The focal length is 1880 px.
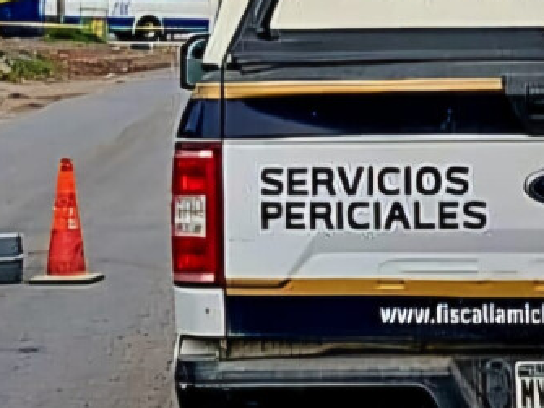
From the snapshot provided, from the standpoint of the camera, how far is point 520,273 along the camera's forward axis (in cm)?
475

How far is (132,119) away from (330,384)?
19484 mm

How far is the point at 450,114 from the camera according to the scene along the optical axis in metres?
4.75

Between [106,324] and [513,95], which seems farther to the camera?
[106,324]

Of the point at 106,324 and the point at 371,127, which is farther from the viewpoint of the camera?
the point at 106,324

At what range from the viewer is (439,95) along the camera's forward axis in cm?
474

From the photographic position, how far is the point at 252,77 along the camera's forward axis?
4824mm

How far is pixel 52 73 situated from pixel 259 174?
3237 centimetres

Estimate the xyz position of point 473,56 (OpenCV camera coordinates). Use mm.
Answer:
(519, -381, 4833)

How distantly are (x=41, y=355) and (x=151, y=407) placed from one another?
1344 mm

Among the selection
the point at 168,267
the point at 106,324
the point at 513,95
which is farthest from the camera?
the point at 168,267

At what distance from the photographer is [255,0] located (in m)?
5.08

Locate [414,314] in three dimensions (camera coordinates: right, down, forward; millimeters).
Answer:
(366, 282, 4808)

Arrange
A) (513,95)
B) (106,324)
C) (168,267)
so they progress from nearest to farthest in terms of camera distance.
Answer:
(513,95) → (106,324) → (168,267)

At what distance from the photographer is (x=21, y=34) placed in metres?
54.6

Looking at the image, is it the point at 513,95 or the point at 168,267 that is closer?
the point at 513,95

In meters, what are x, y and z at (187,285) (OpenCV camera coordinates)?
(-0.22, 0.21, 4.92)

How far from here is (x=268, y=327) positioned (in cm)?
486

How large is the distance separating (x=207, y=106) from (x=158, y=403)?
3.54 meters

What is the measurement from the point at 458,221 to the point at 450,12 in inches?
24.4

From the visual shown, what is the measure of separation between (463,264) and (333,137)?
460mm

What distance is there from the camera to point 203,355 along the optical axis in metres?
4.93

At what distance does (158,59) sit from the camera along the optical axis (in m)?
47.5
